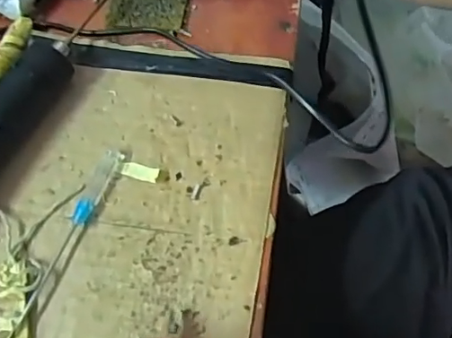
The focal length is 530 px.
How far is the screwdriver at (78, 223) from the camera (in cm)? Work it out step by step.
Edge pixels: (119, 152), (10, 335)
True size across the line of sight ~ 13.1 cm
Size in the image = sqrt((119 - 10)**2 + (335 - 152)**2) = 213 px
Depth = focal length * true size / size in the image = 530 * 13.1 / 213 = 32.6 cm
